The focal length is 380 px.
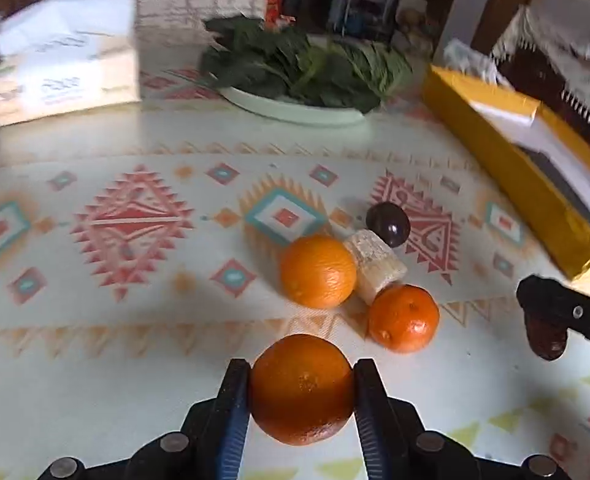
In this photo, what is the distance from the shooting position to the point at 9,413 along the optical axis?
0.377ft

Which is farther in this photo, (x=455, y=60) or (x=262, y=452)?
(x=455, y=60)

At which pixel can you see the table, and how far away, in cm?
(70, 348), 14.4 cm

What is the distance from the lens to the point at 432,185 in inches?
11.44

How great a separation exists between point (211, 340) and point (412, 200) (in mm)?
181

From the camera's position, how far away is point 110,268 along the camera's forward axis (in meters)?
0.180

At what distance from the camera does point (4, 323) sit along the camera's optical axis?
0.143m

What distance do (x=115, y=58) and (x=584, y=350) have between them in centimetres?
42.2

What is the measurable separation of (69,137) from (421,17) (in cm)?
352.9

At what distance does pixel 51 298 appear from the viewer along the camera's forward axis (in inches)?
6.28

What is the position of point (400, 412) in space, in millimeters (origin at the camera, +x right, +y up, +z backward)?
(27, -43, -86)

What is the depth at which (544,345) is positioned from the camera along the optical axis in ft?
0.505

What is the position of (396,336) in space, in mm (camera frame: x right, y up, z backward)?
(44, -42, -157)

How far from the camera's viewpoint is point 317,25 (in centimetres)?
345.5

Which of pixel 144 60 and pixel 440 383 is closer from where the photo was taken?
pixel 440 383

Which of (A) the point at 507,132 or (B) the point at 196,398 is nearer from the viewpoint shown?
(B) the point at 196,398

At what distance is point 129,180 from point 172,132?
6.8 cm

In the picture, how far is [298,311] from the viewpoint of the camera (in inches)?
7.20
